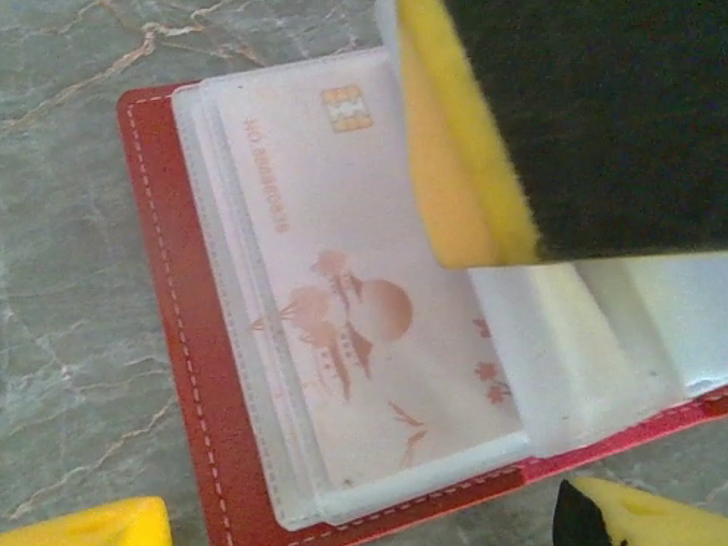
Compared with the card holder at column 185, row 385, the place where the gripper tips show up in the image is lower.
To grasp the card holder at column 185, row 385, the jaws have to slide left.
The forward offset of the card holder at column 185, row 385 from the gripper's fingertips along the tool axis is 0.9 in.
